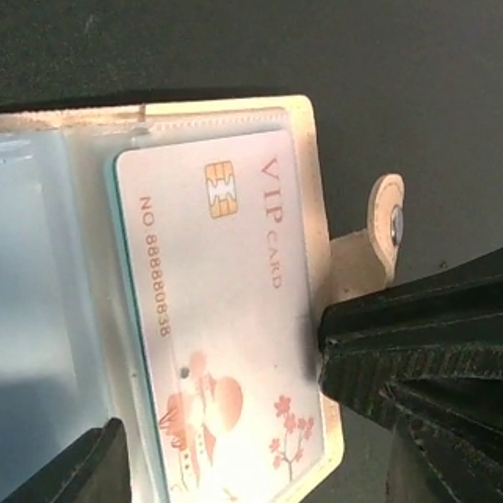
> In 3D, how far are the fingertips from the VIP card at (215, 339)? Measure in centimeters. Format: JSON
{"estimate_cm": 4}
